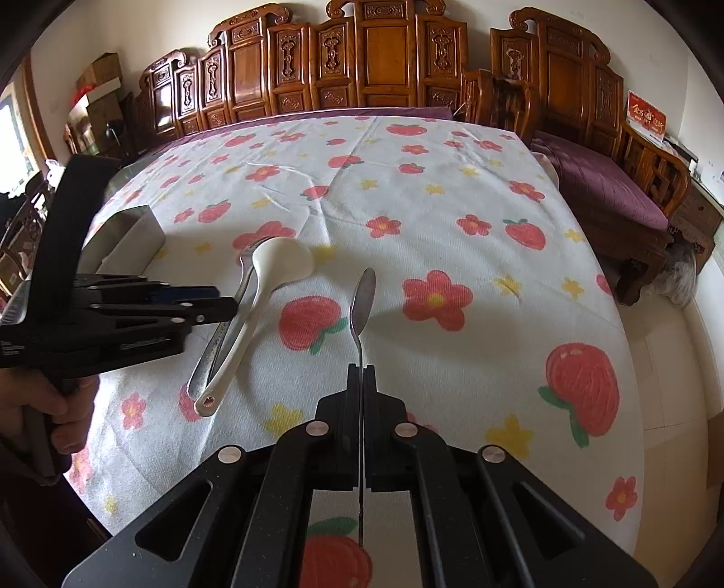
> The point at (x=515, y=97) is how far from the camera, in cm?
approx. 55.8 cm
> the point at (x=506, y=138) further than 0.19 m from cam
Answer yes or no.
yes
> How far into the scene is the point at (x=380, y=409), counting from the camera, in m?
approx. 0.094 m
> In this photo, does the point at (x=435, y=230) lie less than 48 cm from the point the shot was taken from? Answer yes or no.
yes
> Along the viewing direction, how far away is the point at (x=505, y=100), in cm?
approx. 64.0 cm
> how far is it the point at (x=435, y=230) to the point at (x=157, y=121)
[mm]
approx. 2071 mm
